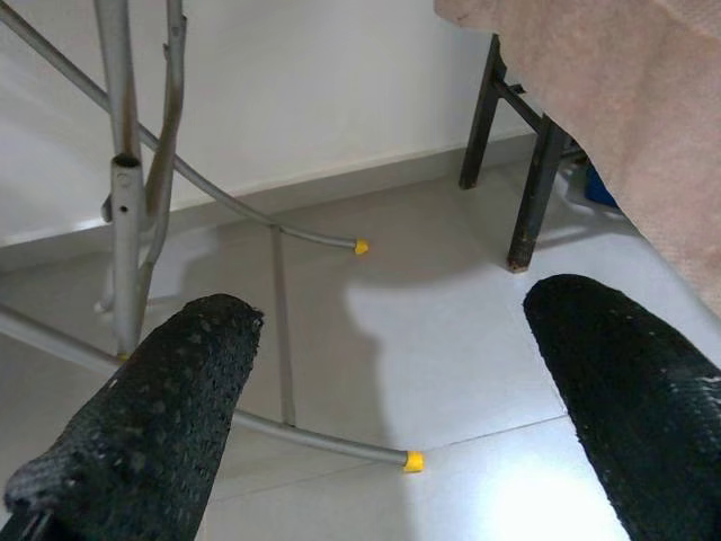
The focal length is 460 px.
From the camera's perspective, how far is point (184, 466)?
0.07 metres

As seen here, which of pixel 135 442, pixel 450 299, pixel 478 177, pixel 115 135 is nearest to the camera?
pixel 135 442

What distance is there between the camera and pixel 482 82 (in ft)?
2.96

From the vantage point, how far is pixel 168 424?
6.3 centimetres

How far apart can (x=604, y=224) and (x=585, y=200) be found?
0.09 m

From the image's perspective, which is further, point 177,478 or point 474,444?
point 474,444

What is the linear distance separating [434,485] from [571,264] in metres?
0.51

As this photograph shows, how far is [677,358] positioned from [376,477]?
2.309 feet

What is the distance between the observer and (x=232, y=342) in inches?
3.36

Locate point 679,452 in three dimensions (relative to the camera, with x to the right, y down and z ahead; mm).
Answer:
(41, 23, 58)

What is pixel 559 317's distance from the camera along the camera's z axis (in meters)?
0.09

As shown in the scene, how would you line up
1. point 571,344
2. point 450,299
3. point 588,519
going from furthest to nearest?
1. point 450,299
2. point 588,519
3. point 571,344

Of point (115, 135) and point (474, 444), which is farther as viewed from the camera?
point (474, 444)

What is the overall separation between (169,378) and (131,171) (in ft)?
1.12

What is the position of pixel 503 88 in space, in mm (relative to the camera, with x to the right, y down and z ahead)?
(266, -345, 856)

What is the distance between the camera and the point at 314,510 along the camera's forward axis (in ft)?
2.23

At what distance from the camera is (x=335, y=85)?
91.8cm

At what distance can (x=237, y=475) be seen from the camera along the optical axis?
0.72 m

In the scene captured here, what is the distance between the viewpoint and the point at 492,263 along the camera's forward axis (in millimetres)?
940

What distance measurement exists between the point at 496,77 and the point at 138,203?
2.409ft

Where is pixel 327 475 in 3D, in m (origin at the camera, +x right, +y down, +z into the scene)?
(-0.053, 0.315, 0.709)

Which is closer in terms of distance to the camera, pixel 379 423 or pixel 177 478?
pixel 177 478

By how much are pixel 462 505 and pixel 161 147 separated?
0.64 meters
